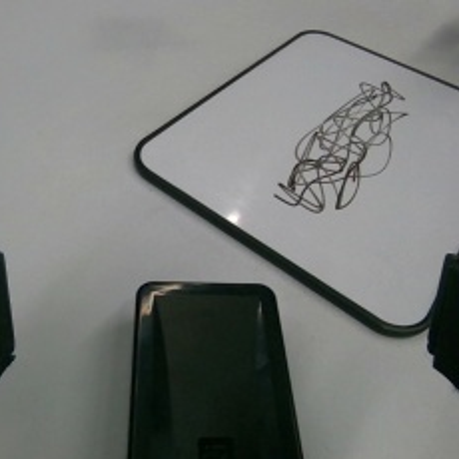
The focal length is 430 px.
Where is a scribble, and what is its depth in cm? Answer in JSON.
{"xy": [344, 150], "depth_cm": 24.1}
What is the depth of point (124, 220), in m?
0.205
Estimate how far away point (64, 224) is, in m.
0.202
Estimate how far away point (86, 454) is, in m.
0.144
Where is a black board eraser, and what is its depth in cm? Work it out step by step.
Position in the image: (212, 426)
Edge pixels: (132, 381), (288, 381)
Size in pixels = 288 - 132 = 156 px
Actual size: about 4.7 cm
Distance = focal length * actual size / size in pixels = 430 * 4.7 / 156 = 13.0 cm
